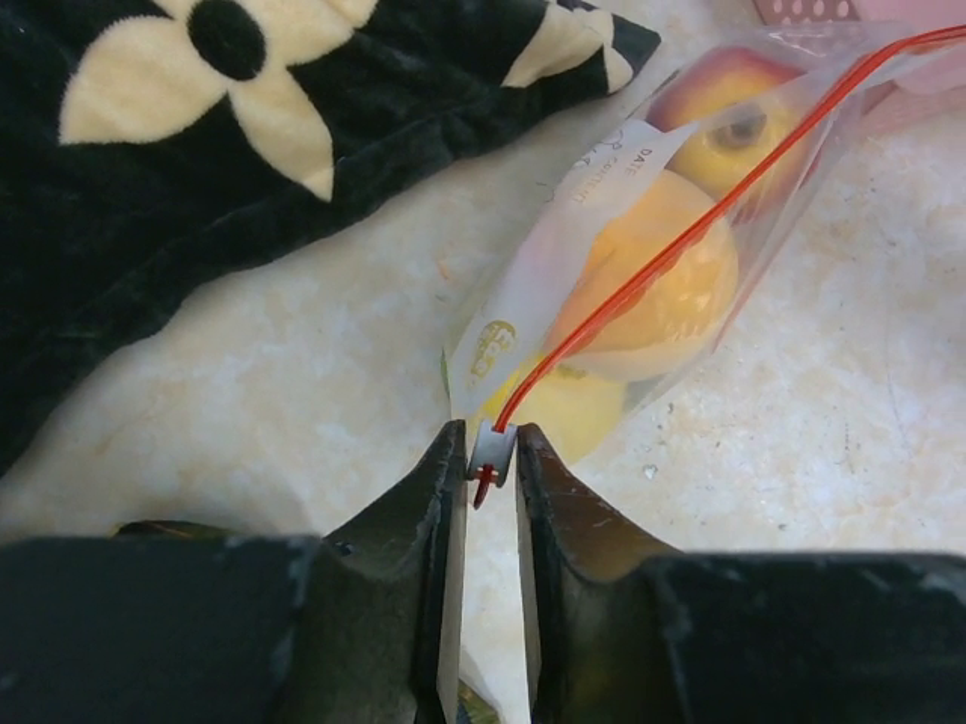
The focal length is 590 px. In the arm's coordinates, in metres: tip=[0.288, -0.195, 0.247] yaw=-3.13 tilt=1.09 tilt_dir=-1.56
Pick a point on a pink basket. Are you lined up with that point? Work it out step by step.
Pink basket: pixel (930, 91)
Going straight down, the gripper lands at: (494, 438)
Offset right in the picture ≈ 0.246 m
Offset up in the picture ≈ 0.209 m
Picture right, in the arm's axes = (cos(yaw), sin(yaw)) = (cos(-3.13), sin(-3.13)) = (-1.000, -0.012)
Picture up, in the arm's axes = (-sin(yaw), cos(yaw)) = (0.012, -1.000)
Move = offset right × picture right + offset up × picture up = 0.246 × (-1.000, -0.012) + 0.209 × (0.012, -1.000) = (-0.243, -0.212) m
Goal = tip + move = (0.288, -0.195) + (-0.243, -0.212) = (0.045, -0.407) m
Length of the move = √((-0.243)² + (-0.212)²) = 0.322 m
Lined up (within 0.02 m)? 0.322 ≥ 0.02, so no
